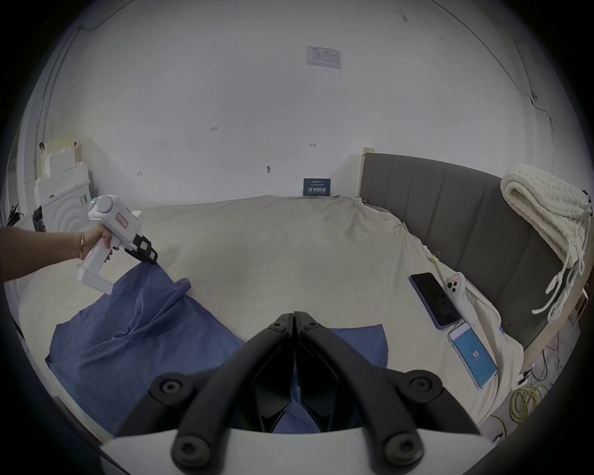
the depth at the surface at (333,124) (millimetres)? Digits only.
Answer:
956
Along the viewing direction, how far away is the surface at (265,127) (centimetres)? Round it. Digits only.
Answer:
93
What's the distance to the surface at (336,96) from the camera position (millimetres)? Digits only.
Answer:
864
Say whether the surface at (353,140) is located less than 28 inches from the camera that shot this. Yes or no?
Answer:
No
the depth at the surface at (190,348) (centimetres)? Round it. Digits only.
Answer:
24
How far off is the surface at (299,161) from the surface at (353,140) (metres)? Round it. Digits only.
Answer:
0.39
